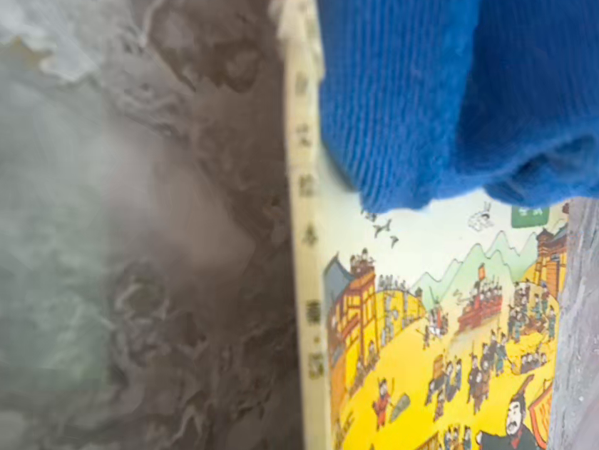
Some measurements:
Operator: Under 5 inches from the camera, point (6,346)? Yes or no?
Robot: yes
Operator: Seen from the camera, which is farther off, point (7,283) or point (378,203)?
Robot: point (378,203)
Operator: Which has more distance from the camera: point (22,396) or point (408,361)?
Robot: point (408,361)
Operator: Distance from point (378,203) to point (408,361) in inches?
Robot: 2.1 inches
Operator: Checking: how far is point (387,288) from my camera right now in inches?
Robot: 4.7 inches
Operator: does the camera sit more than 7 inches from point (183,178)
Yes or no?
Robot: no
